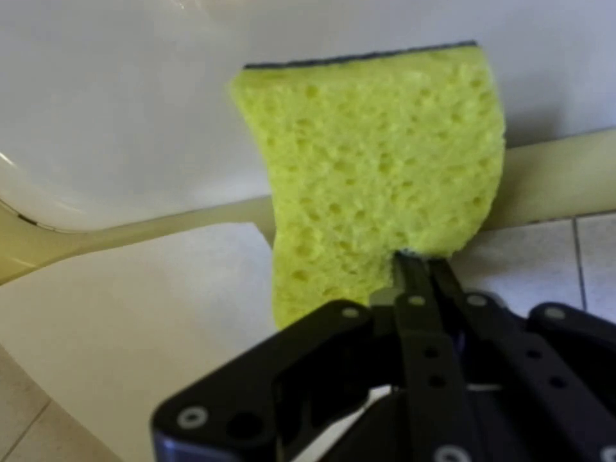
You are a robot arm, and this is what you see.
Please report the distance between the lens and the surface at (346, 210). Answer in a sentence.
The photo places the surface at (346, 210) at a depth of 0.146 metres.
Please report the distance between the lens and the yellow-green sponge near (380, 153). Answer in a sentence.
The photo places the yellow-green sponge near (380, 153) at a depth of 0.136 metres.
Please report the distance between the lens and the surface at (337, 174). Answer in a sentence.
The photo places the surface at (337, 174) at a depth of 0.139 metres.
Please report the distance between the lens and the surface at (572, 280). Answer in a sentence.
The photo places the surface at (572, 280) at a depth of 0.163 metres.
